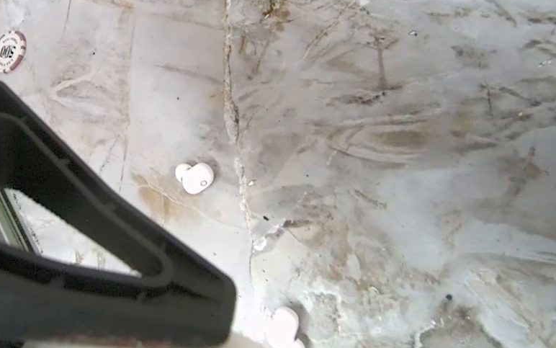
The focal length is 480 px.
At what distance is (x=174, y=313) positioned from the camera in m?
0.09

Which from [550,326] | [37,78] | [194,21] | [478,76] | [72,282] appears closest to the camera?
[72,282]

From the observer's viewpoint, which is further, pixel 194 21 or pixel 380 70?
pixel 194 21

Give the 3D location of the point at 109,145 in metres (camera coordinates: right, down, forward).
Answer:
(-0.129, -0.020, 0.353)

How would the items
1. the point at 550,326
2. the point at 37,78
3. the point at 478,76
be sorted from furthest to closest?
the point at 37,78 > the point at 478,76 > the point at 550,326

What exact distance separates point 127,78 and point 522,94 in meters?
0.25

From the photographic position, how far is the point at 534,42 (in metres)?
0.29

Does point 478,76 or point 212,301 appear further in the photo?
point 478,76

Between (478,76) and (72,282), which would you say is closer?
(72,282)

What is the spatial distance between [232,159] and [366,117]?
85 millimetres

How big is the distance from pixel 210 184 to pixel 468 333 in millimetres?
156

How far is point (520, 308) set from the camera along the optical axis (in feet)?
0.89

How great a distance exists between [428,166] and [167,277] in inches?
8.94

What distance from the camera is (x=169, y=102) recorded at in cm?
34.7

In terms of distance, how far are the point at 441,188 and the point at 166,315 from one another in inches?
9.06

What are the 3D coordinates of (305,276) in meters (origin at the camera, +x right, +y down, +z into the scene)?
(0.012, 0.054, 0.299)

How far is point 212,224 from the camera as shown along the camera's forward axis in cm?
32.0

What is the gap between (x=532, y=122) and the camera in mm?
287

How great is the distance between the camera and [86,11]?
0.39 meters

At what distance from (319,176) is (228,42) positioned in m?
0.11

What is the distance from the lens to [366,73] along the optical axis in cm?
31.4

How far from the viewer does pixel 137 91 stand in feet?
1.17

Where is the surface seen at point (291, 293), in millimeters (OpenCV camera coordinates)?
(4, 64, 299)
